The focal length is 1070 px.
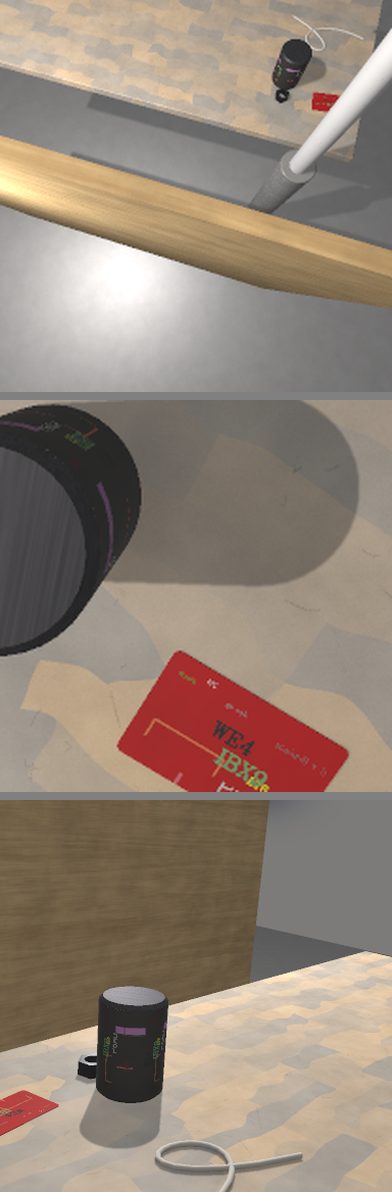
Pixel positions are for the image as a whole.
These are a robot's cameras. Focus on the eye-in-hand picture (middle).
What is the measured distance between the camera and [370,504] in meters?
0.431

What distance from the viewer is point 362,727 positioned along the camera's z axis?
45.4 cm

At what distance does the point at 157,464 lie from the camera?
43.3 centimetres

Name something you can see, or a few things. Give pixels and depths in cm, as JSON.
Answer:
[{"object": "can", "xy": [8, 527], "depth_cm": 33.1}, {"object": "card", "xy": [231, 749], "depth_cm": 46.1}]

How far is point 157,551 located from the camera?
44.2cm

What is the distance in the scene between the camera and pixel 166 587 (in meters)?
0.446

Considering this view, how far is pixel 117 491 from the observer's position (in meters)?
0.378
